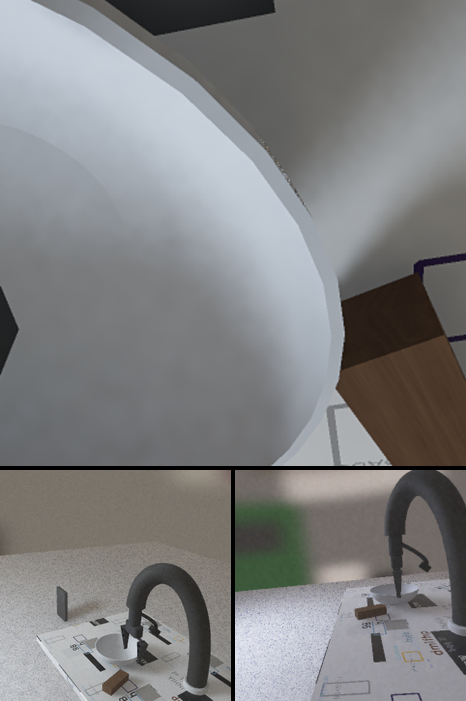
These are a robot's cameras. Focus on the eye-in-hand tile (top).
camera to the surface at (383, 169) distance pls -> Approximately 16 cm
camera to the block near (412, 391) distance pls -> Approximately 18 cm
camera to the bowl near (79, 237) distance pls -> Approximately 17 cm
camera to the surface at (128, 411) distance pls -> Approximately 20 cm
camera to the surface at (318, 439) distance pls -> Approximately 25 cm
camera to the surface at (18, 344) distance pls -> Approximately 20 cm
